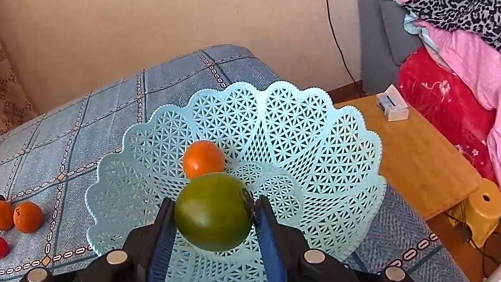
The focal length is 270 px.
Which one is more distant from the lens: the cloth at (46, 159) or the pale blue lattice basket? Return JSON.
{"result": "cloth"}

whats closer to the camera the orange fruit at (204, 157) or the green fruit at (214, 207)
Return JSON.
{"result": "green fruit"}

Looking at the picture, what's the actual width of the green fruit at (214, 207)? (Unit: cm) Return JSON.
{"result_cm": 3.4}

